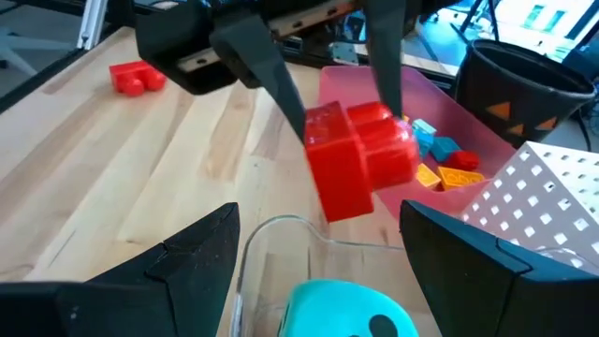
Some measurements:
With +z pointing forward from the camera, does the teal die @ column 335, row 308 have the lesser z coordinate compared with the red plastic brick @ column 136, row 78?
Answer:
yes
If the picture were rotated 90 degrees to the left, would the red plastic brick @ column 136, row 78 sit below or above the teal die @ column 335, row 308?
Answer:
below
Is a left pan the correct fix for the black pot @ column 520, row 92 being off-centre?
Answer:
no
